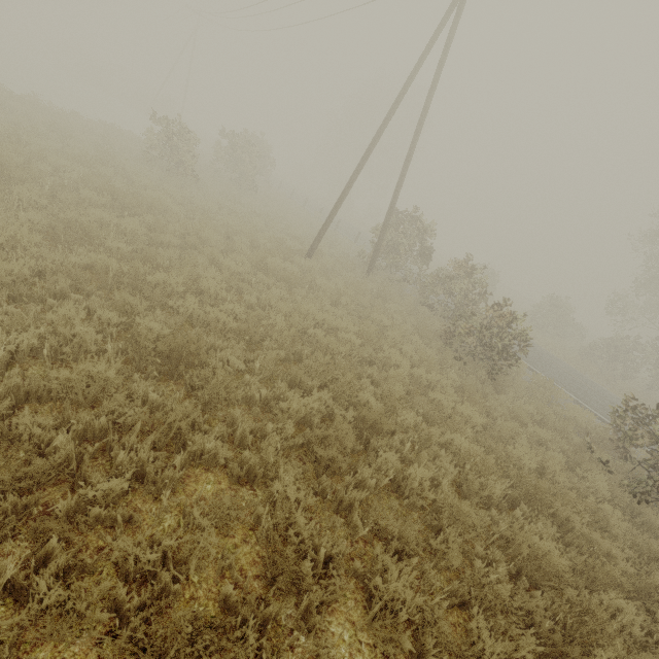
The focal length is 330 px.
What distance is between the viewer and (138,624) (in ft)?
7.70

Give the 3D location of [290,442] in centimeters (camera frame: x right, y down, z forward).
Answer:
(-51, 149, 436)

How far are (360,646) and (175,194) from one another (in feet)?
42.1

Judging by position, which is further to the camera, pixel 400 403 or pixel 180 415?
pixel 400 403

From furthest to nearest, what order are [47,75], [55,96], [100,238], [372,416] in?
[47,75], [55,96], [100,238], [372,416]

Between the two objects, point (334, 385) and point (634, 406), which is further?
point (634, 406)

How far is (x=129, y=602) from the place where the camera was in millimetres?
2633

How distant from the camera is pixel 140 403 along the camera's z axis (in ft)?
12.9

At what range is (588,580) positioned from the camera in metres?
4.73

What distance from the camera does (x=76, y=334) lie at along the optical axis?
459 centimetres

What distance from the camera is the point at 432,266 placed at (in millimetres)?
33406

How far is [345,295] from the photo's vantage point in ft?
34.6

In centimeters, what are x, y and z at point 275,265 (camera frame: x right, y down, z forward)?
(-164, -195, 998)

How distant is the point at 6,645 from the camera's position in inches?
78.6

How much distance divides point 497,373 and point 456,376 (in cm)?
162

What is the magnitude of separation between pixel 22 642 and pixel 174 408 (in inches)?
82.6

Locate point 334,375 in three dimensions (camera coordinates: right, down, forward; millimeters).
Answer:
(84, 834, 6000)

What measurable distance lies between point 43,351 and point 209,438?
84.9 inches

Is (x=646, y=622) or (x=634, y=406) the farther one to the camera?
(x=634, y=406)

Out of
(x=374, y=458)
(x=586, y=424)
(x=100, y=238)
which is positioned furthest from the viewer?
(x=586, y=424)

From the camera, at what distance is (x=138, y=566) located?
2.67m

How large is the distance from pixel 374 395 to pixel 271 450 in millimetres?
3001

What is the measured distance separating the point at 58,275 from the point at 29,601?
4.46 metres
